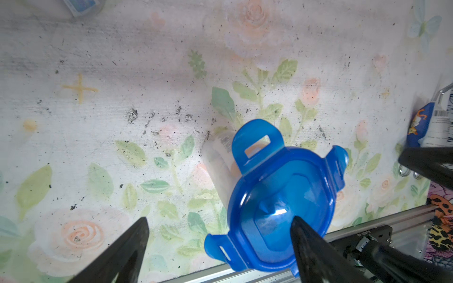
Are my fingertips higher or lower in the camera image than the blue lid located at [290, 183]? lower
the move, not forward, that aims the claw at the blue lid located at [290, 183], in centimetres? right: 5.0, up: 0.8
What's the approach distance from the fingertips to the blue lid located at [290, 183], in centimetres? 2.6
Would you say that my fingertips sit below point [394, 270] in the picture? no
